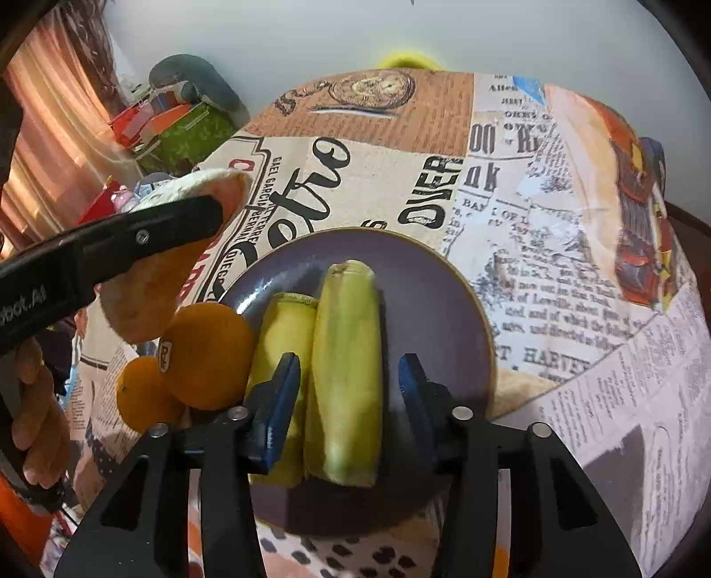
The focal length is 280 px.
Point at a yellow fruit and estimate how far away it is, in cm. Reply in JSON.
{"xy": [344, 408], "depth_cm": 11.0}
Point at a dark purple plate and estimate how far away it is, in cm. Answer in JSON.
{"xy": [433, 314], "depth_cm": 14.7}
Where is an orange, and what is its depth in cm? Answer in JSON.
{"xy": [205, 348], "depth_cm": 13.1}
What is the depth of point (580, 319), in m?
0.127
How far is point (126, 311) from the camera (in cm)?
9.0
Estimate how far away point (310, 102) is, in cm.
33.3
